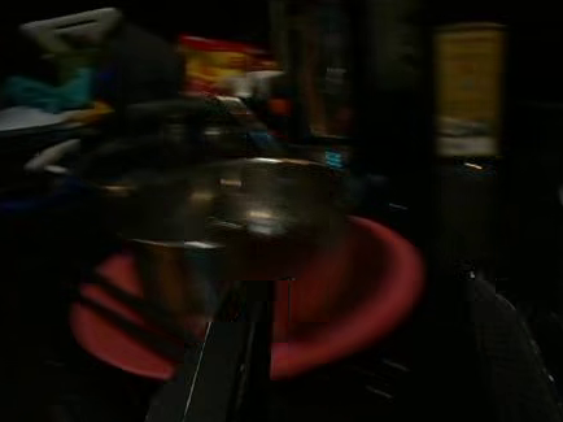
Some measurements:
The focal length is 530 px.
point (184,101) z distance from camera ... 69.6 centimetres
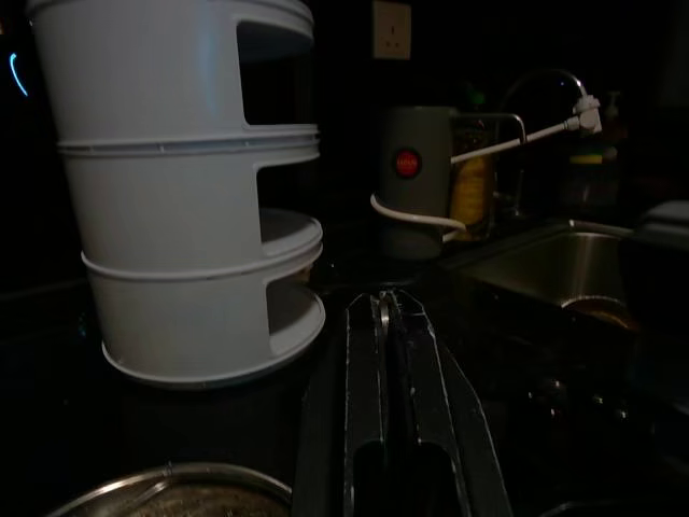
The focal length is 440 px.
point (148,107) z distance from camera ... 31.0 centimetres
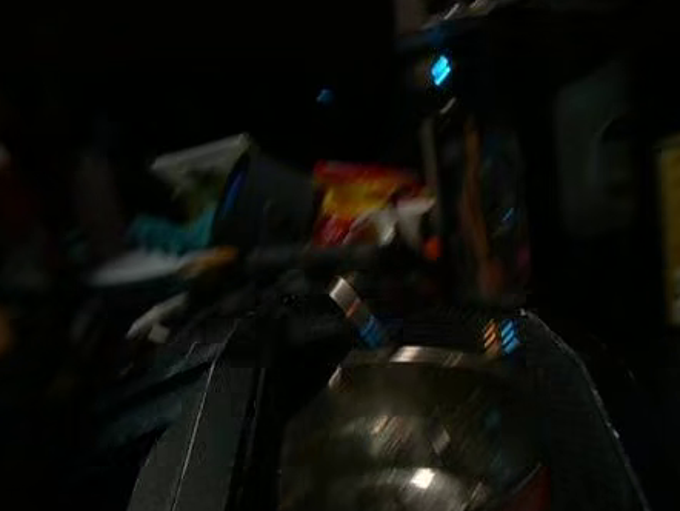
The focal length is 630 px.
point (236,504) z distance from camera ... 6.9 centimetres
